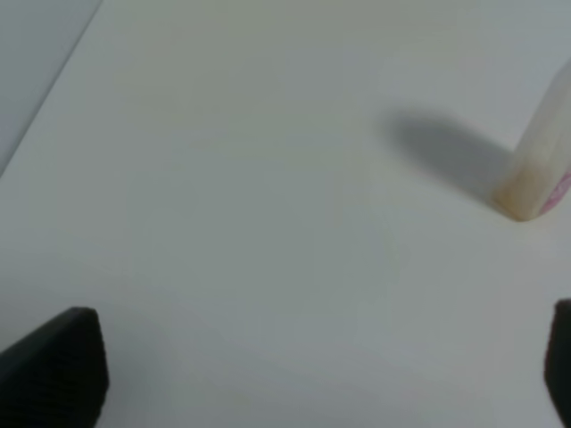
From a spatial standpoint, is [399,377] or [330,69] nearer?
[399,377]

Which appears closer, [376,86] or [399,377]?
[399,377]

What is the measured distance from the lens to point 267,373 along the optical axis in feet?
1.10

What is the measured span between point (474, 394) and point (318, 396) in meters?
0.09

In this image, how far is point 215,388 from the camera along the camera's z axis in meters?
0.33

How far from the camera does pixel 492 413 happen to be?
321 millimetres

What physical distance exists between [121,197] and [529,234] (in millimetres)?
308

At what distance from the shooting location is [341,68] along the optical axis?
52.2cm

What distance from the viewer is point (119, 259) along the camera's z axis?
0.39 meters

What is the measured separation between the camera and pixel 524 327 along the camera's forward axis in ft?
1.17

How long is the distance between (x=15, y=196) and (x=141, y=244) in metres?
0.11

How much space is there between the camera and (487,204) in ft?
1.39

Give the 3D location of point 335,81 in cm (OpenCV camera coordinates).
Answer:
(4.7, -12.1, 51.0)

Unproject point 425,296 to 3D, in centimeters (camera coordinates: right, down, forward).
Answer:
(9.6, 5.8, 37.0)

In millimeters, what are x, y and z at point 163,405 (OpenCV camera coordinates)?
(-71, 114, 321)

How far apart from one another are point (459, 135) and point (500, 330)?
0.18m

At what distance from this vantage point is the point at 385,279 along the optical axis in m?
0.38

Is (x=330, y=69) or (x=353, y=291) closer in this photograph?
(x=353, y=291)

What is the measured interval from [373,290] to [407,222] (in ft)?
0.22

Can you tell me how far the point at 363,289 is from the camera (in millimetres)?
373

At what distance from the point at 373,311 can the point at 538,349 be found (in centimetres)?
10.5
